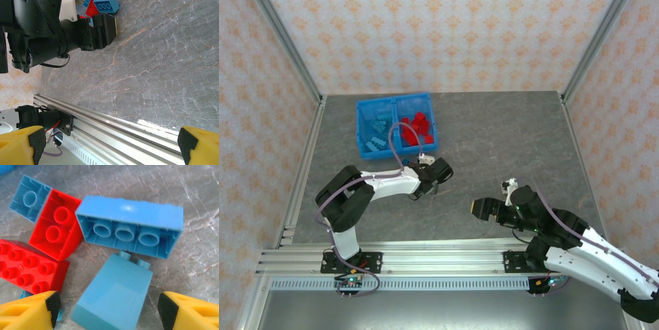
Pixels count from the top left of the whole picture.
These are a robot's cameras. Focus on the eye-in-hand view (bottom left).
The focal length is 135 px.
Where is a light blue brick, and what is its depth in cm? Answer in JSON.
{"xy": [114, 297], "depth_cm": 7.2}
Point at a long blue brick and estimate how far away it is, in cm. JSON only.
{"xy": [132, 227], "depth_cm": 8.5}
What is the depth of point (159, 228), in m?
0.08
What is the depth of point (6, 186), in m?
0.15
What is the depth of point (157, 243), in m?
0.09
